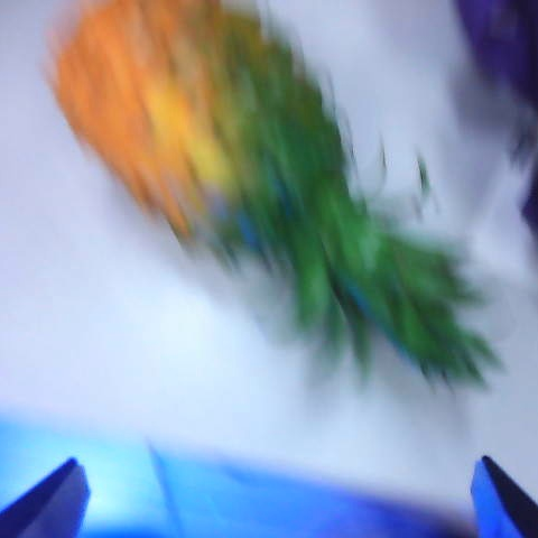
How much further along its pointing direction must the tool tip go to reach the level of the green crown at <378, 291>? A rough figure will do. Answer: Approximately 11 centimetres.
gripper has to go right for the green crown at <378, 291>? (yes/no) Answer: Yes.
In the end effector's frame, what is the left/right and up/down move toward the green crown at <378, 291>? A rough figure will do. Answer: Right 3 centimetres, then down 3 centimetres.
